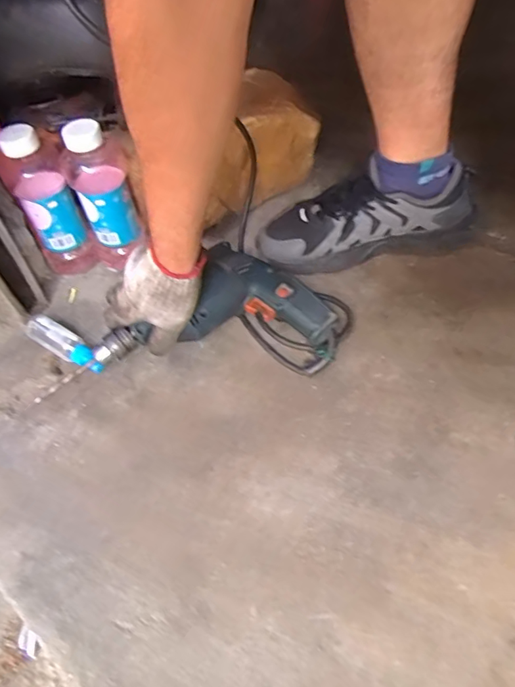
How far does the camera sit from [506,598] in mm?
396

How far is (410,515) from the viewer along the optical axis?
0.44 m

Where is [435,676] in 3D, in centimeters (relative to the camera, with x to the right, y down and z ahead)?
(13.6, 25.3, 36.8)

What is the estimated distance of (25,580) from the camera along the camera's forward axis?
436 millimetres

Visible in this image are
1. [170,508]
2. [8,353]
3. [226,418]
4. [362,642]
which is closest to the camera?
[362,642]

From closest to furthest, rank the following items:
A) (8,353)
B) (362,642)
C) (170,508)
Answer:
(362,642) < (170,508) < (8,353)

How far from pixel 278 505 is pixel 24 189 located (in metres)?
0.47

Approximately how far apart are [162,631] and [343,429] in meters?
0.25

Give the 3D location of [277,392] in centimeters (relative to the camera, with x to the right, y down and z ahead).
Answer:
(2.2, 5.4, 53.4)

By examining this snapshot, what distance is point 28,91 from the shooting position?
55.9cm

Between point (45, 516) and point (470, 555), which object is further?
point (45, 516)

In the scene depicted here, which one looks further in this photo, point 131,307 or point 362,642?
point 131,307

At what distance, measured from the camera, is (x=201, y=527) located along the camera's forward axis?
45.4 centimetres

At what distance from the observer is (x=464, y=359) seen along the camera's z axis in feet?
1.77

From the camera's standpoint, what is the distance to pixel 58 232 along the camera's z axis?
62.2cm

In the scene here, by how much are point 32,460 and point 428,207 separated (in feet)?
1.75

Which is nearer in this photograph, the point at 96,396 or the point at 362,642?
the point at 362,642

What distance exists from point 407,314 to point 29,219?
48.8 centimetres

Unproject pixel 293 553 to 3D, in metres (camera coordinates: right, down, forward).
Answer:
(0.033, 0.187, 0.432)

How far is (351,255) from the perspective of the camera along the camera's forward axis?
0.63m

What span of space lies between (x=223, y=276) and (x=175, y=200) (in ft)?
0.55

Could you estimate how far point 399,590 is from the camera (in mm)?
405

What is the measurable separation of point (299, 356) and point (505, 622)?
30.9 cm
